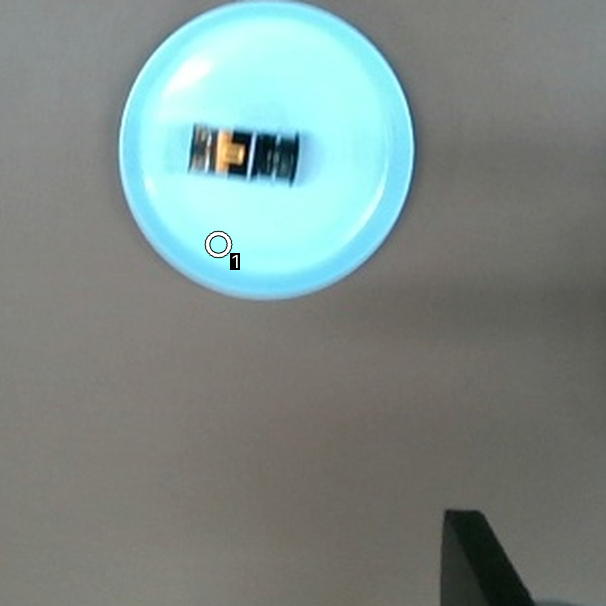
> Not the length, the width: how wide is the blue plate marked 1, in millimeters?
Roughly 186 mm
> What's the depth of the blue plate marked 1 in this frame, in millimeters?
Roughly 514 mm
